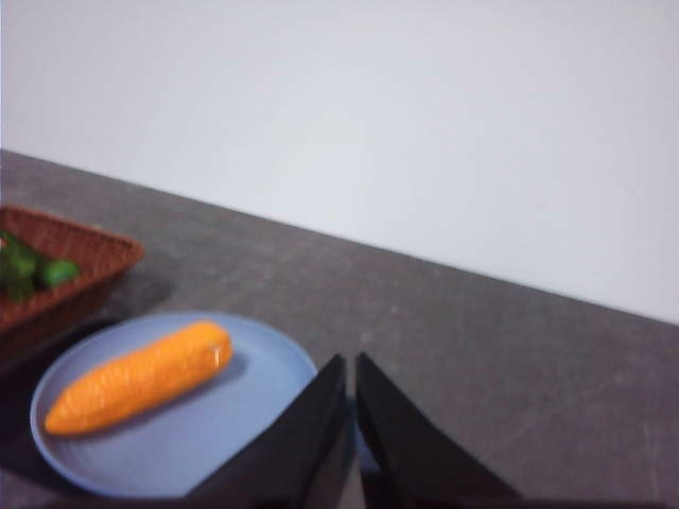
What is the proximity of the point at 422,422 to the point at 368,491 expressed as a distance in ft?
0.082

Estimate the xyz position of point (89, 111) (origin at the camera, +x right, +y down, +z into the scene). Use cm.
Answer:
(-43.8, -24.0, 81.5)

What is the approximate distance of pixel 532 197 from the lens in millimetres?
675

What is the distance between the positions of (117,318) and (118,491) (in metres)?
0.216

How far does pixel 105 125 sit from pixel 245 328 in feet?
1.871

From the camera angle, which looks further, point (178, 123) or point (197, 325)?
point (178, 123)

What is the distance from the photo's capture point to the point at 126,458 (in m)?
0.315

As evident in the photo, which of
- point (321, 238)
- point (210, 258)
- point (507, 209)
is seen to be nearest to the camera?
point (210, 258)

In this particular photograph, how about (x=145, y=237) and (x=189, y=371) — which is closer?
(x=189, y=371)

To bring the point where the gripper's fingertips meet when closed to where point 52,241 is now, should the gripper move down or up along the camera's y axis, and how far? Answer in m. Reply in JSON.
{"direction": "up", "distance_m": 0.042}

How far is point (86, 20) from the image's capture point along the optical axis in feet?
2.480

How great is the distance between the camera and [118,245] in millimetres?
490

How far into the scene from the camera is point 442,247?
736mm

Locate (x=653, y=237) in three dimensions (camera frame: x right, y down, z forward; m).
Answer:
(0.414, -0.022, 0.652)

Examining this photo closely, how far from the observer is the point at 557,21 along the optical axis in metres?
0.591

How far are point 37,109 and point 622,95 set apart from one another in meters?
0.921

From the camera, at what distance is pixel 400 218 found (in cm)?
73.8

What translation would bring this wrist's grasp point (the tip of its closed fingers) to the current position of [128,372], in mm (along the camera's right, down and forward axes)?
(-154, 54, 212)

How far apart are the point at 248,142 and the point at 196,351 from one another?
18.40 inches

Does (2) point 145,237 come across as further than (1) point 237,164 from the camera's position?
No

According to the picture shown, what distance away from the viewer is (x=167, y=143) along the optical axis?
79.8cm

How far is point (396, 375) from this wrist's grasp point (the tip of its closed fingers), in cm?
35.3

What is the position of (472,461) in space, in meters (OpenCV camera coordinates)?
(0.019, 0.032, 0.074)

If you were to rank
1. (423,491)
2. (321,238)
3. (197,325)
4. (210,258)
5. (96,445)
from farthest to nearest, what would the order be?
1. (321,238)
2. (210,258)
3. (197,325)
4. (96,445)
5. (423,491)

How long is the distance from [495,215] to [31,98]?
809 mm

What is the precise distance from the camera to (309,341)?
48.7 centimetres

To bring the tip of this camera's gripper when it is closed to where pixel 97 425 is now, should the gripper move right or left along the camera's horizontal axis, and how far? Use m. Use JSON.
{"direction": "left", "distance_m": 0.167}
